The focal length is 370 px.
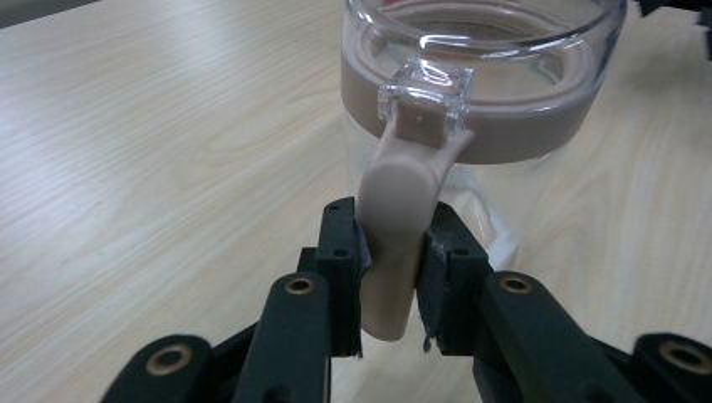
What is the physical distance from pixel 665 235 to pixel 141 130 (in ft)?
1.01

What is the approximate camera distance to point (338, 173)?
0.692ft

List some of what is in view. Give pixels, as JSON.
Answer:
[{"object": "clear clasp", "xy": [424, 94]}]

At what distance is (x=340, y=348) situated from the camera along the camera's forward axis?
0.08 m

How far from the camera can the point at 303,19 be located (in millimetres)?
366

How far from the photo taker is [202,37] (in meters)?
0.34

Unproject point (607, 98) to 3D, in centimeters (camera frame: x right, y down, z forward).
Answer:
(18.2, -7.5, 26.3)

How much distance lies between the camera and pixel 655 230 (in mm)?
181

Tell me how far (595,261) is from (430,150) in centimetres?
13.2

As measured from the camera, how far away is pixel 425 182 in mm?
83

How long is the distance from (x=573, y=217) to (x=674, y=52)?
244 mm

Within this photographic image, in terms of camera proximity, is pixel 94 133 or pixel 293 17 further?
pixel 293 17

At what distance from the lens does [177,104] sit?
0.857 feet

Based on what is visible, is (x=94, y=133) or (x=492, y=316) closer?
(x=492, y=316)

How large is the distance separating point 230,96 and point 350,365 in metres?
0.21

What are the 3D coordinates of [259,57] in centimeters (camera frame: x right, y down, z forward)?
(-8.2, -12.3, 31.0)

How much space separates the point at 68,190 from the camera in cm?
20.2

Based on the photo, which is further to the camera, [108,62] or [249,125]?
[108,62]
